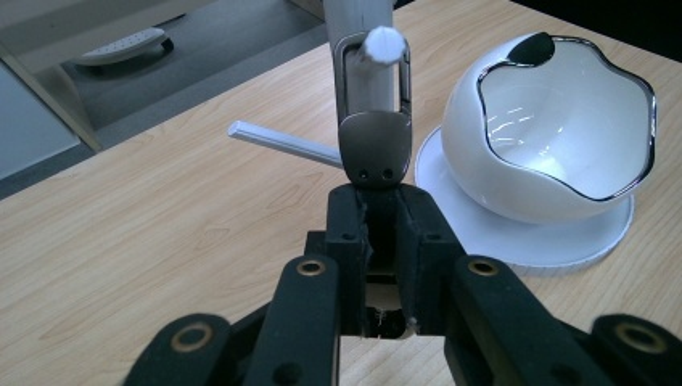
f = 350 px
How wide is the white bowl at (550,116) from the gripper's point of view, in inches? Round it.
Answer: 5
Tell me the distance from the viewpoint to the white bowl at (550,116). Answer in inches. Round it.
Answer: 11
